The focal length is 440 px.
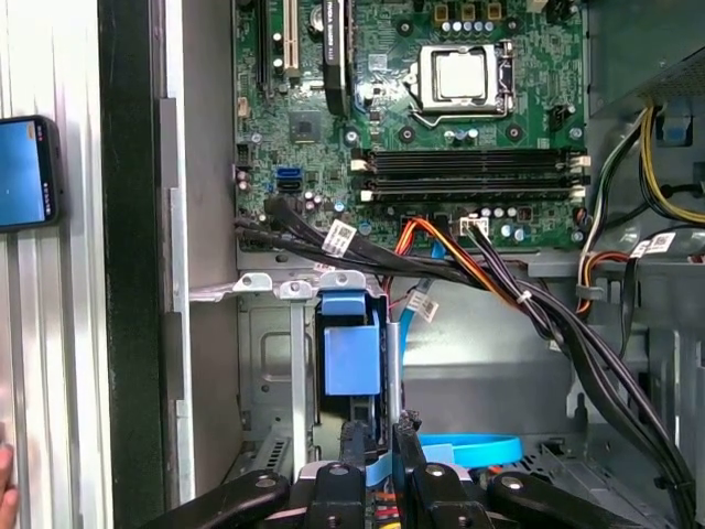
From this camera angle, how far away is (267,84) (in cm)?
30.2

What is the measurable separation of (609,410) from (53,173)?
0.378 metres

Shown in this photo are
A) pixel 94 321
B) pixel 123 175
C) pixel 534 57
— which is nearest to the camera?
pixel 123 175

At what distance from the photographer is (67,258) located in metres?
0.325

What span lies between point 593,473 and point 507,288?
14.9 cm

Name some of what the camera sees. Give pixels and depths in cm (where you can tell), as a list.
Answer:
- blue flat cable [474,452]
- phone [24,170]: 30.9 cm
- disk [353,357]: 16.7 cm

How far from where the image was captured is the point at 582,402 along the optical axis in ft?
0.887

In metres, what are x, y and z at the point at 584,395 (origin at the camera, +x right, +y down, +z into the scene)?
(0.144, 0.077, 0.268)

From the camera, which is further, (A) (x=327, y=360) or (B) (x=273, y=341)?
(B) (x=273, y=341)

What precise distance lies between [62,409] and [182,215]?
266 millimetres

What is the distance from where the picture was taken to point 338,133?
0.304 meters

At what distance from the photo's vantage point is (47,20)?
1.048ft

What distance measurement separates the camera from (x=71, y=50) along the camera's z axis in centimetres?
32.0

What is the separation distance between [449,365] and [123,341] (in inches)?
9.33

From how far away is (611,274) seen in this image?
10.67 inches

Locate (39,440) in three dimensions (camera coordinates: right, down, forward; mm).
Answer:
(-238, 129, 329)

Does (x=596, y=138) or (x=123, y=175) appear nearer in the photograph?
(x=123, y=175)

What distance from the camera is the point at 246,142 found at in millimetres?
301
